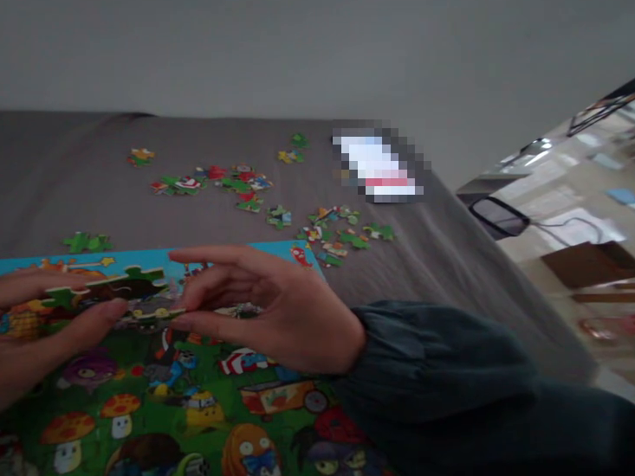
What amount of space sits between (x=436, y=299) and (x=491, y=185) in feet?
4.439

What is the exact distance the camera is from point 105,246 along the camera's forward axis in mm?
213

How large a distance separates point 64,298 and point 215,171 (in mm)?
259

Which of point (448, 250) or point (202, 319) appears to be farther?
point (448, 250)

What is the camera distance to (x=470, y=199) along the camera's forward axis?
1421mm

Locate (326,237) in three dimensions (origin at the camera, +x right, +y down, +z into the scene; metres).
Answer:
(0.009, -0.001, 0.327)

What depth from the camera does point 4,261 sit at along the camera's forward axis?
165mm

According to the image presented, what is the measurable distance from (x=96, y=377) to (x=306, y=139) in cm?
44.3

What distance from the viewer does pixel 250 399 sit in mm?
188

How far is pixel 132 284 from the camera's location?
0.122 metres

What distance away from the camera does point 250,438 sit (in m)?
0.172

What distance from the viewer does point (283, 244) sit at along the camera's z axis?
296 mm

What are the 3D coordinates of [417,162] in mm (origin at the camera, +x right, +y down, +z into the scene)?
(139, -147, 487)

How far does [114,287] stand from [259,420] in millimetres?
164

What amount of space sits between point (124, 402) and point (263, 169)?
0.337 m

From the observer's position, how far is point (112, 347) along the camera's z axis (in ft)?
0.537

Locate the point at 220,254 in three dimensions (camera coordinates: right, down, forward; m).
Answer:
(-0.052, 0.012, 0.146)

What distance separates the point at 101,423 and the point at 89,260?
0.159 metres

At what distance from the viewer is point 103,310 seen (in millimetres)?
115
